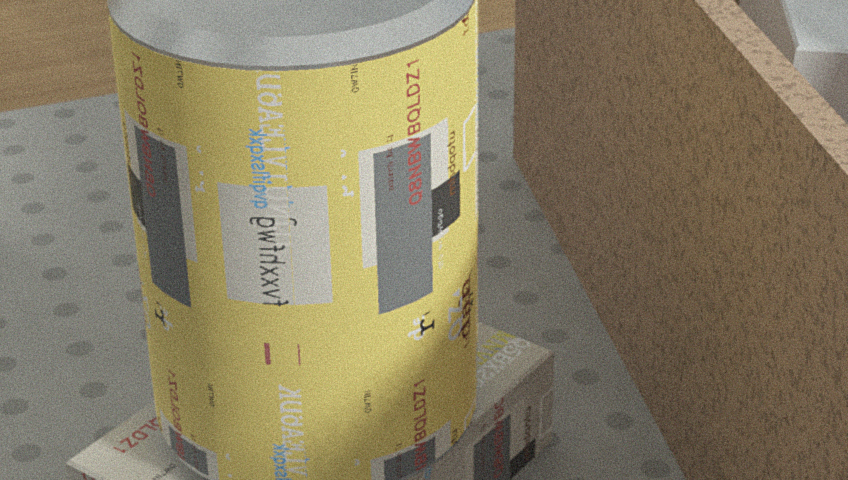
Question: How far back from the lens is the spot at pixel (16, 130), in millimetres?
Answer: approximately 588 millimeters

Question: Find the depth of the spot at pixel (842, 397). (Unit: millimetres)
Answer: approximately 321 millimeters

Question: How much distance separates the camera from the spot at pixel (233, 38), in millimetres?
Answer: approximately 316 millimeters

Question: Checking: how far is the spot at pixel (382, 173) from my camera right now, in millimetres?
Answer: approximately 331 millimeters

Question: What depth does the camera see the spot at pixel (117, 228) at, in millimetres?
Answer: approximately 531 millimeters

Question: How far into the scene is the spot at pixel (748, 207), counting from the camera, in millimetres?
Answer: approximately 358 millimeters

